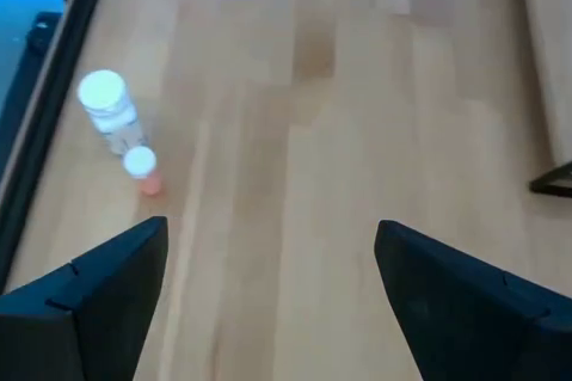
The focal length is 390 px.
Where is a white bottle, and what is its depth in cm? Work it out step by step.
Location: (104, 94)
Opposite edges: (92, 121), (130, 102)
Apparent span = √((130 − 92)² + (121 − 102)²) = 42 px
True span ≈ 3.6 cm
Depth = focal length × true span / apparent span = 390 × 3.6 / 42 = 33.4 cm
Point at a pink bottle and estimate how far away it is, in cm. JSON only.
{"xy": [141, 155], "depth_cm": 32.5}
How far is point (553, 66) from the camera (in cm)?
39.1
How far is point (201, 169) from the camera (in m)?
0.39
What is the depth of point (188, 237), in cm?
36.2
